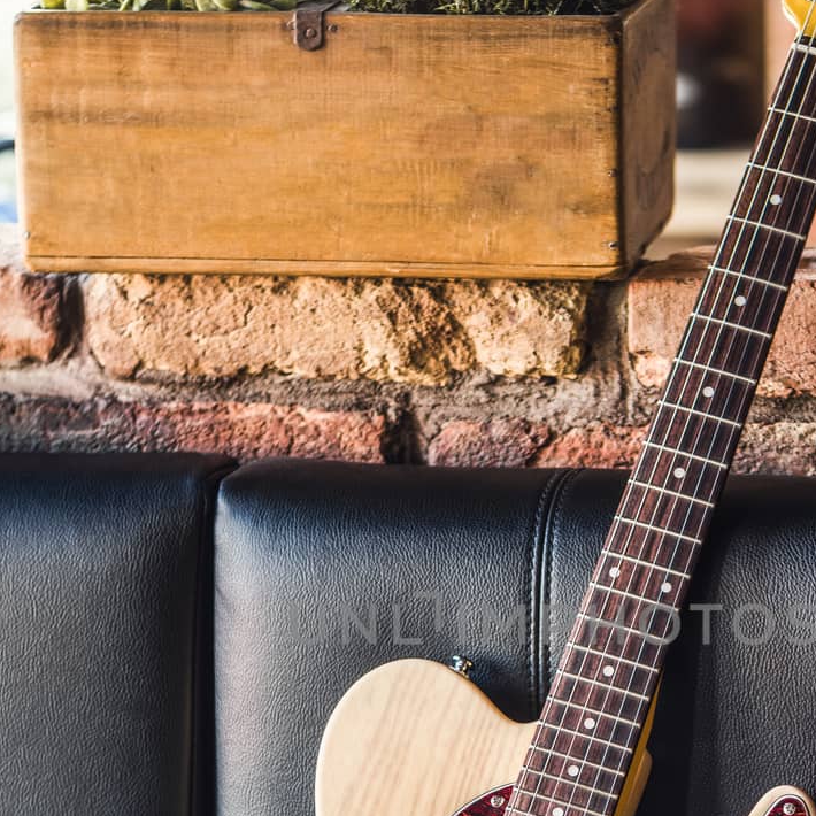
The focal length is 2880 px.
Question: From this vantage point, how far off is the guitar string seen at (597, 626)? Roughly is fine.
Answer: 155 centimetres

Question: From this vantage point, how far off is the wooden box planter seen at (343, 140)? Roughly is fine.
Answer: 167 centimetres

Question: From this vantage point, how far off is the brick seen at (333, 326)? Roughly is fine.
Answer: 175 centimetres

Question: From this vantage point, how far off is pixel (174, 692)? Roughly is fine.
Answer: 166 centimetres

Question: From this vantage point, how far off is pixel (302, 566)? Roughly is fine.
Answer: 164 centimetres

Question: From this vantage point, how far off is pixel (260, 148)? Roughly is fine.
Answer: 168 centimetres

